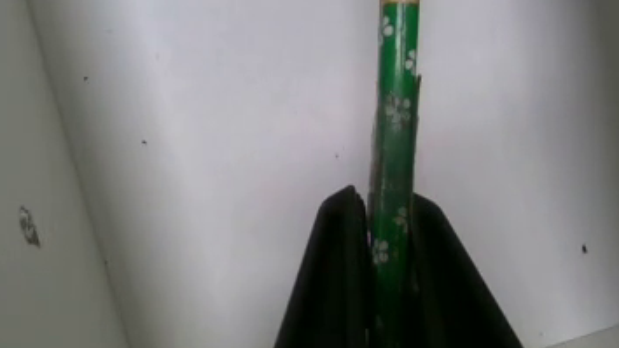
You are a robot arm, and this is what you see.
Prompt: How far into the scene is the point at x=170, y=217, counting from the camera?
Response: Approximately 21 centimetres.

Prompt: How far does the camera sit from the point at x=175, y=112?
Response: Approximately 21 centimetres.

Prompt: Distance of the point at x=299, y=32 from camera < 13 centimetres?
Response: No.

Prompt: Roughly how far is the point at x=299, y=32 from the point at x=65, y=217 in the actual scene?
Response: Approximately 10 centimetres.

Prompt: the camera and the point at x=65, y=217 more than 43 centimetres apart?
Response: No.

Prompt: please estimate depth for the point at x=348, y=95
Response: Approximately 21 centimetres.

